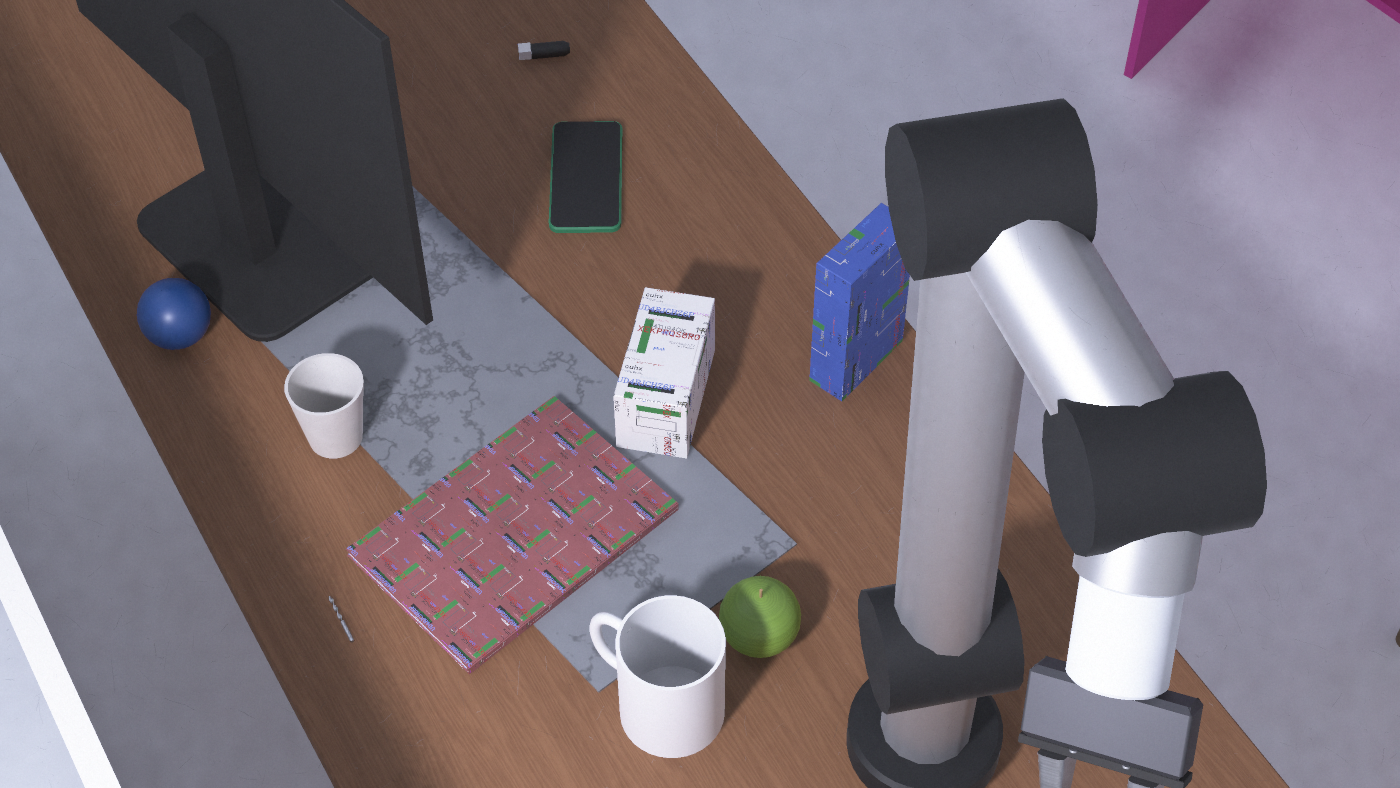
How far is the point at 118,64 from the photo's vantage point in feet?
7.468

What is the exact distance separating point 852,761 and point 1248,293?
140.0 centimetres

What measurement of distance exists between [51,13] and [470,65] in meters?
0.456

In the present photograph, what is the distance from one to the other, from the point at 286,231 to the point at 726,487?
515 mm

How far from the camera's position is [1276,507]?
2.741 m

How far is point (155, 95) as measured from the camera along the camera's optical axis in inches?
88.53

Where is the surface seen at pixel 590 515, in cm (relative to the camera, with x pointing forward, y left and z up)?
(191.6, 9.6, -10.6)

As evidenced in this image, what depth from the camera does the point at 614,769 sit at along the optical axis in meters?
1.780

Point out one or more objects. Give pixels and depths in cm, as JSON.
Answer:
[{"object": "book", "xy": [511, 533], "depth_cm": 190.4}, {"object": "plug", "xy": [543, 50], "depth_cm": 226.8}]

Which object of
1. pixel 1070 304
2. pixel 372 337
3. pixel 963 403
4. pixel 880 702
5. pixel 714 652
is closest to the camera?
pixel 1070 304

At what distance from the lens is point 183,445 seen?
6.492ft

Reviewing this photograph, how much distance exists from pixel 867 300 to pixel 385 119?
463 millimetres

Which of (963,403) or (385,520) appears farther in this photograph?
(385,520)

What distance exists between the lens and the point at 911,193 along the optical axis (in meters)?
1.290

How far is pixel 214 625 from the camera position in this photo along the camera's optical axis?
2.641m

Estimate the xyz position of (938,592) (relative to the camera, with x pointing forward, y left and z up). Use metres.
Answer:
(1.559, -0.169, -0.141)

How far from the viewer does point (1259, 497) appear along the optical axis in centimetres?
126.4

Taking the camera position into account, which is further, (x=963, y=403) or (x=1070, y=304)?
(x=963, y=403)
